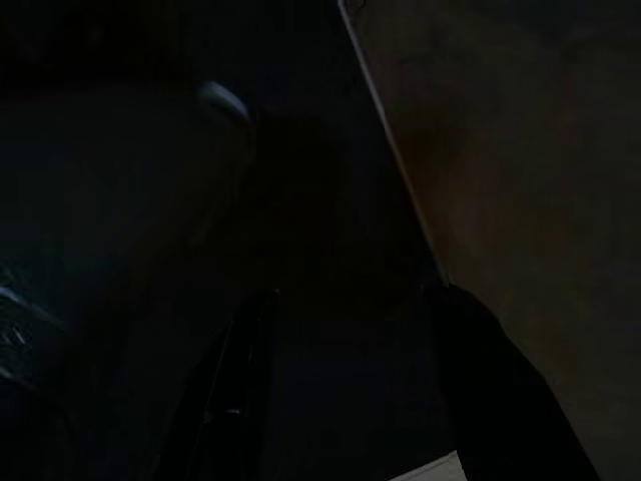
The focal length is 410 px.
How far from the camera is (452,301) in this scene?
100 millimetres
